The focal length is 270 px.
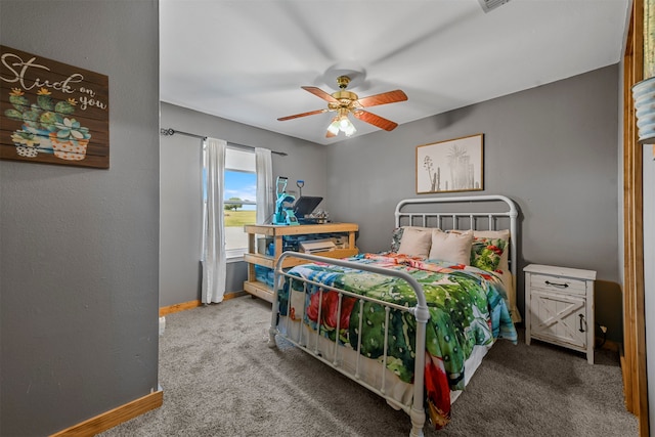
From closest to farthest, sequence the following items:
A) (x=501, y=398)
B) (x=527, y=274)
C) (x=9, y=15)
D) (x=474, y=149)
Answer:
(x=9, y=15)
(x=501, y=398)
(x=527, y=274)
(x=474, y=149)

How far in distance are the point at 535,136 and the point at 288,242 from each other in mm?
2886

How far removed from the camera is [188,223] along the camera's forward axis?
329 centimetres

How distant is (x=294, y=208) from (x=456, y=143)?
7.01 ft

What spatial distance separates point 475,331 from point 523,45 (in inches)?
81.2

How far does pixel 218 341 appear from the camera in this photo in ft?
7.93

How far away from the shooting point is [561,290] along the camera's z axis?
85.2 inches

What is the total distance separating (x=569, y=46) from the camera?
2.03 m

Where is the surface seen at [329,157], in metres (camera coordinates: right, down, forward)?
(0.03, -1.06, 4.73)

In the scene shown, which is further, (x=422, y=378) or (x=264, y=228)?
(x=264, y=228)

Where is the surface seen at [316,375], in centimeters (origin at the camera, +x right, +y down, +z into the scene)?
(-8, 110, 192)

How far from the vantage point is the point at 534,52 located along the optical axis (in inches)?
82.8

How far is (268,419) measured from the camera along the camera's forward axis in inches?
59.8

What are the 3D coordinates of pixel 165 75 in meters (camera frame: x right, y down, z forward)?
(-1.45, -1.28, 2.45)

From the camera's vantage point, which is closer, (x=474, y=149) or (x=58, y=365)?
(x=58, y=365)

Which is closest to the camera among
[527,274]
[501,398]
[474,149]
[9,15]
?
[9,15]

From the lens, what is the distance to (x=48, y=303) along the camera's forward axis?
1.27 meters

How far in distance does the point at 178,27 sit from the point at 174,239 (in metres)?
2.19

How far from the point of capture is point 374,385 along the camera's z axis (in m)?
1.59

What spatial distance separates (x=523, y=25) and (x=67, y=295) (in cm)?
306

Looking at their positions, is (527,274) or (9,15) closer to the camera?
(9,15)

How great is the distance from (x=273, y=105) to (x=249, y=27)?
130 cm

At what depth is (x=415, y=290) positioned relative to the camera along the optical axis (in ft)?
4.32
